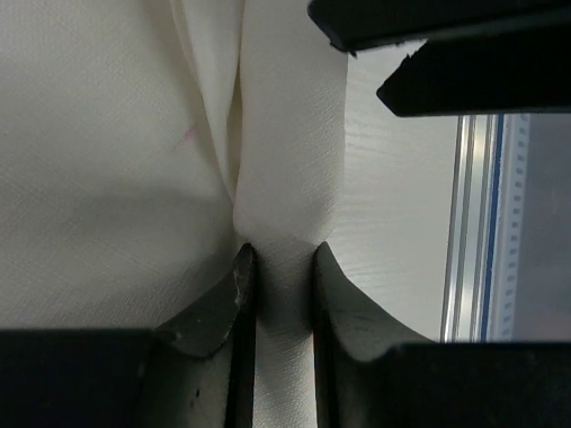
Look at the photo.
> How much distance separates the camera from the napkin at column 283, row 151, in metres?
Approximately 0.135 m.
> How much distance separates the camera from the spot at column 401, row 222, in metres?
Approximately 0.232 m.
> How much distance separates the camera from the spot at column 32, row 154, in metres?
Approximately 0.104 m.
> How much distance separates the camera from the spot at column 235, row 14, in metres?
Approximately 0.140 m.
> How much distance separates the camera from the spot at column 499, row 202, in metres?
Approximately 0.322 m.
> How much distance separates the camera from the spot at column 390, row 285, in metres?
Approximately 0.229 m.
